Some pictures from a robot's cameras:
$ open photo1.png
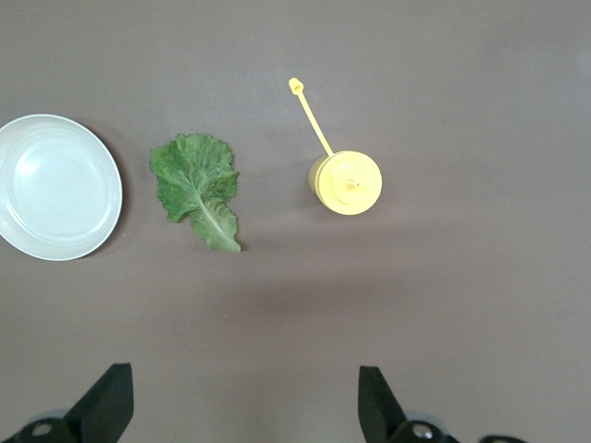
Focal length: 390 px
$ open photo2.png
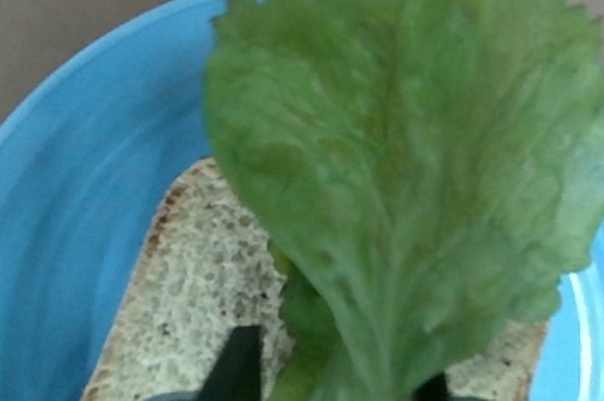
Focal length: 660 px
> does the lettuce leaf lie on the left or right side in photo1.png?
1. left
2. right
1.
